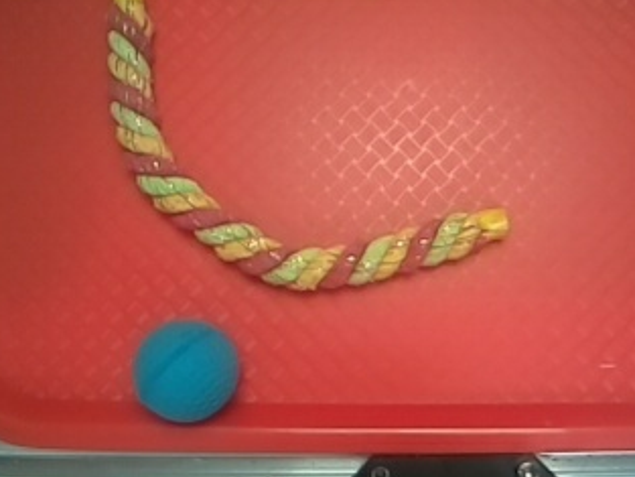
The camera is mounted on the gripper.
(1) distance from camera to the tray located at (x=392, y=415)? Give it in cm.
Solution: approximately 26.7 centimeters
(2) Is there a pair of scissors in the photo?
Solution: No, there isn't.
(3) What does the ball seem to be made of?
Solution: Rubber or foam
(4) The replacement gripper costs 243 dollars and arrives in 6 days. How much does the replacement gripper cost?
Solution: The replacement gripper costs 243 dollars.
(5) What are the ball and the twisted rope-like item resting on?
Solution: They are resting on a red tray with a textured surface.
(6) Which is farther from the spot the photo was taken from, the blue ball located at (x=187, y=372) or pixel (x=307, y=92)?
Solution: pixel (x=307, y=92)
